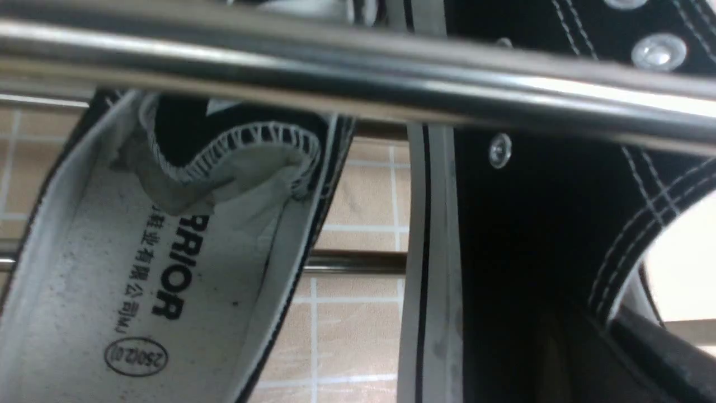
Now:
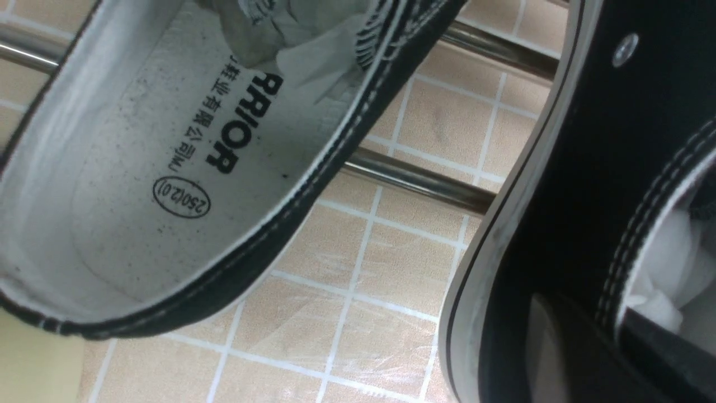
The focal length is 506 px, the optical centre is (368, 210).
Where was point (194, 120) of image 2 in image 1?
[131, 276]
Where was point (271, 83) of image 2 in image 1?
[198, 220]
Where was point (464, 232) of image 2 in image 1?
[401, 285]
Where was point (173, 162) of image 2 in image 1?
[119, 324]
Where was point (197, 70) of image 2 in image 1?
[122, 229]
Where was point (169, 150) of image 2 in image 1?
[113, 314]
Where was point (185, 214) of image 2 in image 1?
[145, 372]
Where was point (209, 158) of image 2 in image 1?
[155, 309]
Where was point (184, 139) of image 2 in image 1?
[125, 298]
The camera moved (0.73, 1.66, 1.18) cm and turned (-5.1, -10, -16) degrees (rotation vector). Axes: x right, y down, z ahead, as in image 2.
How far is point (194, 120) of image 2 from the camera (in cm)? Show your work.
Match in image 1: (131, 276)
Lens distortion: small
With the camera's turn undone = (131, 276) rotated by (5.1, 10, 16) degrees = (229, 177)
Parallax in y = 177 - 120 = 57 px
Pixels from centre = 177 - 210 = -33 px
Depth = (focal length × move down - pixels from centre × move ahead) / parallax = (506 × 1.66 - (-33) × 1.18) / 57 = (839.96 - (-38.94)) / 57 = 878.9 / 57 = 15.4 cm
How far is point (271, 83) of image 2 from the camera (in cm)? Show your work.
Match in image 1: (198, 220)
Lens distortion: small
With the camera's turn undone = (198, 220) rotated by (5.1, 10, 16) degrees = (300, 142)
Parallax in y = 142 - 83 = 59 px
Pixels from centre = 142 - 210 = -68 px
Depth = (focal length × move down - pixels from centre × move ahead) / parallax = (506 × 1.66 - (-68) × 1.18) / 59 = (839.96 - (-80.24)) / 59 = 920.2 / 59 = 15.6 cm
